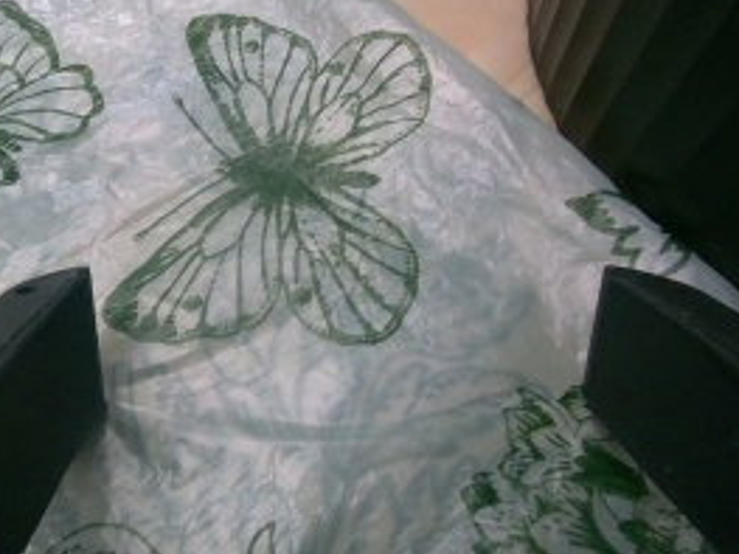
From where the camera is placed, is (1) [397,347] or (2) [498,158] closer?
(1) [397,347]

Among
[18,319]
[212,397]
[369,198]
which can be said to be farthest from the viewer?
[369,198]

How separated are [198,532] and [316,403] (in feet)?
0.087

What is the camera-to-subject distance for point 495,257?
0.382 ft

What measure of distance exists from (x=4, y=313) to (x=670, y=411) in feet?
0.270

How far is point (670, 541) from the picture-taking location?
3.42 inches

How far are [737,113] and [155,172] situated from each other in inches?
3.86

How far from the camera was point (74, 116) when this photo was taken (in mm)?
121

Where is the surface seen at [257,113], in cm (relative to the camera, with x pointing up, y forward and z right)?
(3.4, 12.5, -2.4)

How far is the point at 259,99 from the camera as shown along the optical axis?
0.127 meters

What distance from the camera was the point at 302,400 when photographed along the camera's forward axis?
0.100 meters

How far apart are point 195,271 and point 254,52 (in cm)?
5.5

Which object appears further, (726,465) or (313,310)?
(313,310)

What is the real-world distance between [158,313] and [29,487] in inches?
1.64

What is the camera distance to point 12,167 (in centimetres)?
11.3

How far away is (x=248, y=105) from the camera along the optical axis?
126 mm

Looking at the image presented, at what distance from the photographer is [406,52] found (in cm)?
13.6

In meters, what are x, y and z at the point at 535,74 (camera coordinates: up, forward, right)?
(0.045, 0.141, 0.036)

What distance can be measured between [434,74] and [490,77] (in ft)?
0.043

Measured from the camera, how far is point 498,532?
0.095 metres

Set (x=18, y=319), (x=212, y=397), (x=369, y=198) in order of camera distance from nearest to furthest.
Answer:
(x=18, y=319) < (x=212, y=397) < (x=369, y=198)

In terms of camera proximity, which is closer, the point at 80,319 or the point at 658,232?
the point at 80,319

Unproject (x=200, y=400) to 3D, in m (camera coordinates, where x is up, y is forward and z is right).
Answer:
(-0.020, 0.098, -0.028)
